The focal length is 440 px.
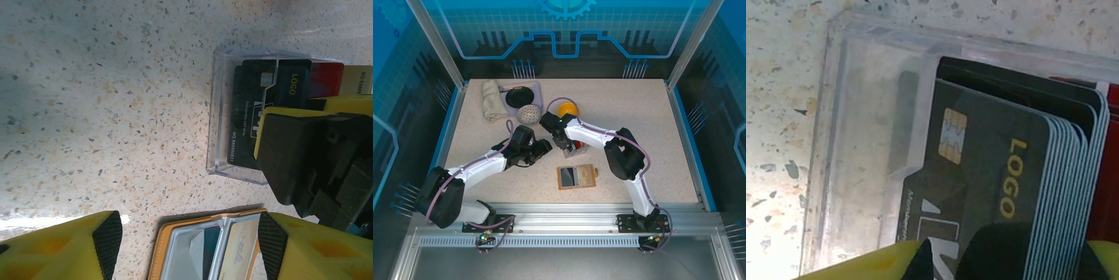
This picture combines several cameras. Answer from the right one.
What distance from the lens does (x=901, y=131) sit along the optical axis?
128mm

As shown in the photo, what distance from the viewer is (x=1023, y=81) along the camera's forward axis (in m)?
0.088

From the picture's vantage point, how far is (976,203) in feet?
0.297

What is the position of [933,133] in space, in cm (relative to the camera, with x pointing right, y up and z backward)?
(0.0, 0.2, -10.3)

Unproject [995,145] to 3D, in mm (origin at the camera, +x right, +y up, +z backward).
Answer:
(12, -1, -86)

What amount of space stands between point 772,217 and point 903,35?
2.39 inches

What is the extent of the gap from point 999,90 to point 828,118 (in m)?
0.052

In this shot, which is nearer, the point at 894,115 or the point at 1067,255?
the point at 1067,255

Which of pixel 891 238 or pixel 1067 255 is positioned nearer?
pixel 1067 255

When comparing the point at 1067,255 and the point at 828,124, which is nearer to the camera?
the point at 1067,255

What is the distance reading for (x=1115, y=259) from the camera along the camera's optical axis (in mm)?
77

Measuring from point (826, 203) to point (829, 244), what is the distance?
0.041ft

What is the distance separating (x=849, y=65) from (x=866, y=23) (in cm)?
1.2

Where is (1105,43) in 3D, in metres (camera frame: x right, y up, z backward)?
(0.055, 0.031, -0.133)

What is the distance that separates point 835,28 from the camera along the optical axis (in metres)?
0.117

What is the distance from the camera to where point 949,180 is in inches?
3.85

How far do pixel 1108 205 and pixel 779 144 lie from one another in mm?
85

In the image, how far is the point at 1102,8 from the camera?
0.130 meters

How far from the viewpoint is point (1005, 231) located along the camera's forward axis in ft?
0.275

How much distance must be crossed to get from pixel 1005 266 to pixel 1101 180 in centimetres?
3.0

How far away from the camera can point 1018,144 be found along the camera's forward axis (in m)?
0.081
